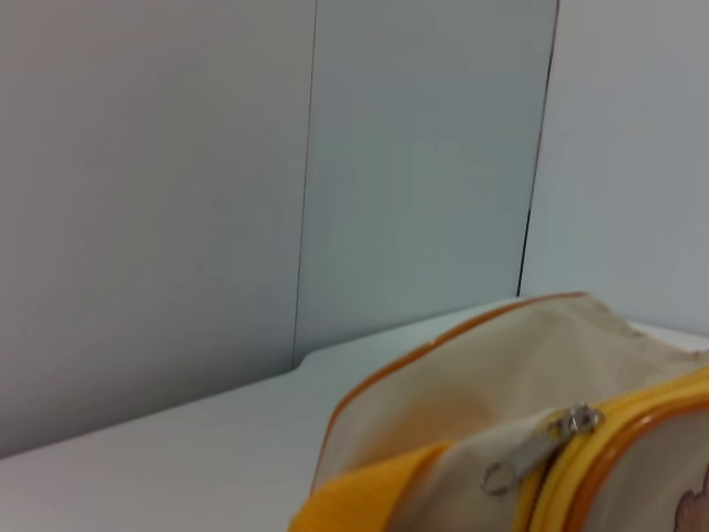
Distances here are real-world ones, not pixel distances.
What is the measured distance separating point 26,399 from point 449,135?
46.4 centimetres

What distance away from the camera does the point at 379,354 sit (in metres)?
0.621

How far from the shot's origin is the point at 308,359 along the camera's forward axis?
0.590 metres

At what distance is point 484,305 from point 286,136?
1.265 ft

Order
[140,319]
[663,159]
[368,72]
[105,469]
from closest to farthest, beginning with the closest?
[105,469], [140,319], [368,72], [663,159]

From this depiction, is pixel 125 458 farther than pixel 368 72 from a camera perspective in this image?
No

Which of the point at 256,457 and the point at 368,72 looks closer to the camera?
the point at 256,457

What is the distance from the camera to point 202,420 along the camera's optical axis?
0.462m

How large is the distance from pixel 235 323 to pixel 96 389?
0.118m

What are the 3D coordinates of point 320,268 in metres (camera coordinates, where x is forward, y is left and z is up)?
(0.599, 0.023, 0.000)

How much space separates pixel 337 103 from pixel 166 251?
19.8cm

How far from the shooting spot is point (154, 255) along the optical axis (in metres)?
0.471

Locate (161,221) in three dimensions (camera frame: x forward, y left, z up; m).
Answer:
(0.469, 0.129, 0.033)

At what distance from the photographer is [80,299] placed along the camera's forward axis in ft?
1.436

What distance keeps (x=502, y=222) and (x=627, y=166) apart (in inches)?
5.95

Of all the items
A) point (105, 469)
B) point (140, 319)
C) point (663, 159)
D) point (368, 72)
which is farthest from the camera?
point (663, 159)

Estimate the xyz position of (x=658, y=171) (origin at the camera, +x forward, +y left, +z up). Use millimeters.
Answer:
(764, -349, 110)

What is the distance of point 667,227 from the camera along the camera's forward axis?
30.30 inches

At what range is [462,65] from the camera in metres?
0.685

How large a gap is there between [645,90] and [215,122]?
1.679 feet

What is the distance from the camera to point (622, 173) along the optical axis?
78.3cm

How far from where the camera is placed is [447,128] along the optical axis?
0.693 meters

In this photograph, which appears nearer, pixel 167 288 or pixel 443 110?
pixel 167 288
